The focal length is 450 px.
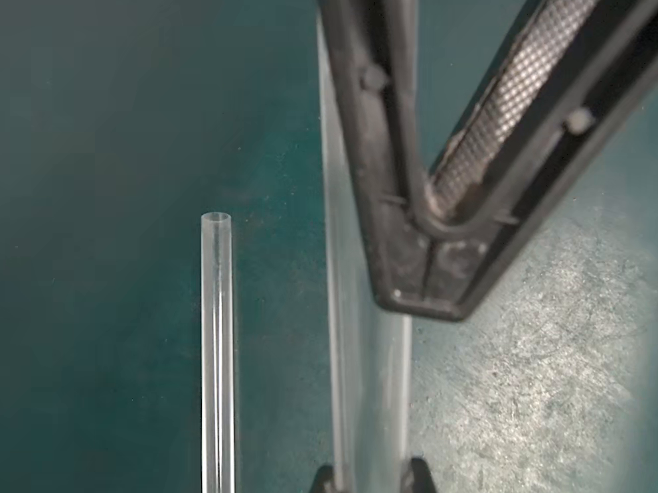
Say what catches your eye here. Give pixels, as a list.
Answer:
- test tube (371, 380)

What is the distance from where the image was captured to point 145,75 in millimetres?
277

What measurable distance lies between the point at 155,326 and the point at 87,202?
76 millimetres

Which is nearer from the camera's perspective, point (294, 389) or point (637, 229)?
point (294, 389)

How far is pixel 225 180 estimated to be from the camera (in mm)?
260

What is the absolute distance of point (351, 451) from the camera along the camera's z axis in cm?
9.9

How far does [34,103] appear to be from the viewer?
0.889 feet

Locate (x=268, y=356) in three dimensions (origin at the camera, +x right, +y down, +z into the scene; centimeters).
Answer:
(-3.0, 5.3, 23.4)

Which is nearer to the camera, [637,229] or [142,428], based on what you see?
[142,428]

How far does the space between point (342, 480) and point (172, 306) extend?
172 mm

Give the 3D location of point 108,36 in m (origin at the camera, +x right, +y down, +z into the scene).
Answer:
(-0.134, -0.120, 0.284)

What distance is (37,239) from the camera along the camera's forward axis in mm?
250

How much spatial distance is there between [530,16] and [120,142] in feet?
0.816

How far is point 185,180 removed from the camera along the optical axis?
0.259 m

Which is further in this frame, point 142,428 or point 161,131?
point 161,131

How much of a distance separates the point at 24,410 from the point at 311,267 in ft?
0.497

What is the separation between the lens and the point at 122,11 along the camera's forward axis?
0.289m

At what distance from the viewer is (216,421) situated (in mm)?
226
